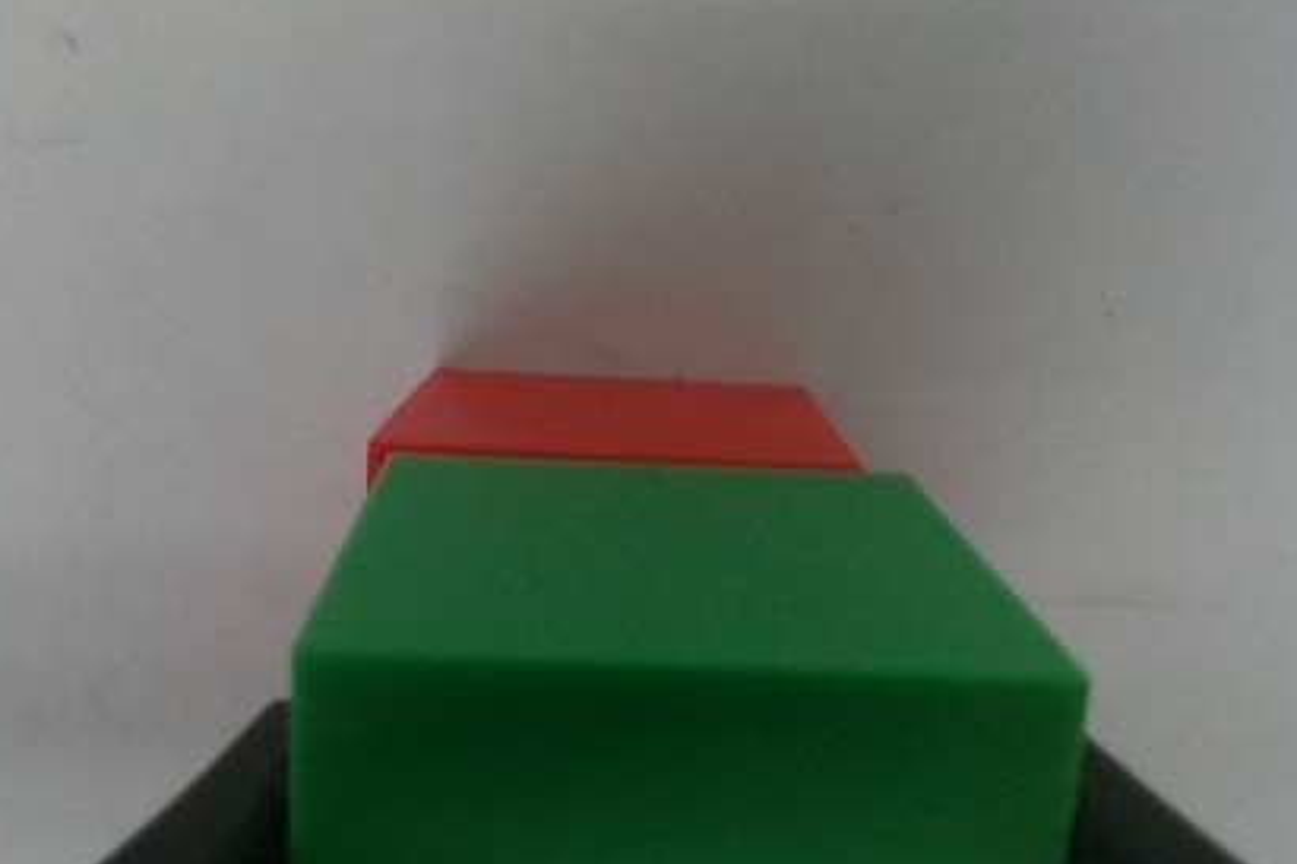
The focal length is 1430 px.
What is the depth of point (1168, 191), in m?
0.182
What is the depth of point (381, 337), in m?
0.188
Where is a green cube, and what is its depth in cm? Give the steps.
Location: (681, 764)
Edge pixels: (292, 727), (1080, 727)
Apparent size = 1080 - 292 = 788 px
True size ~ 5.5 cm
Distance = focal length * true size / apparent size = 1430 * 5.5 / 788 = 10.0 cm
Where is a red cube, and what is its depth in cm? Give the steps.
Location: (612, 425)
Edge pixels: (379, 429), (824, 412)
Apparent size = sqrt((824 - 379)**2 + (429 - 412)**2) = 445 px
True size ~ 5.5 cm
Distance = focal length * true size / apparent size = 1430 * 5.5 / 445 = 17.7 cm
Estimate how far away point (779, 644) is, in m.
0.108
